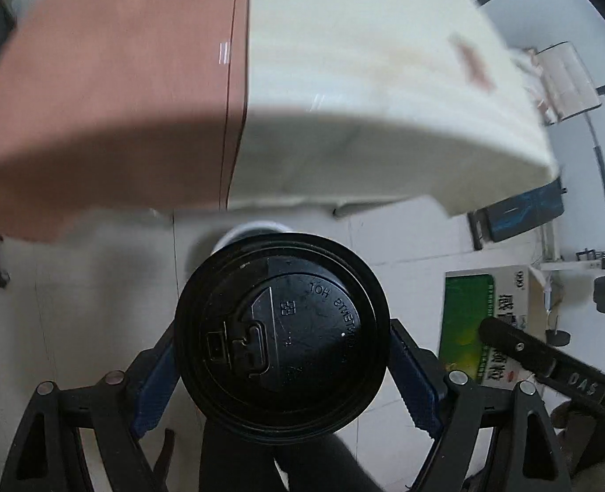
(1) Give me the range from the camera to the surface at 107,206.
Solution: 259 mm
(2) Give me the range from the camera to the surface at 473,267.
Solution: 1138 mm
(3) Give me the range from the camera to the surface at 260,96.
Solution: 159 mm
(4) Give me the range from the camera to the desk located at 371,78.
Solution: 183 mm
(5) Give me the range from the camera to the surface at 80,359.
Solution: 640 mm
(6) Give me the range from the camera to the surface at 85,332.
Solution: 660 mm
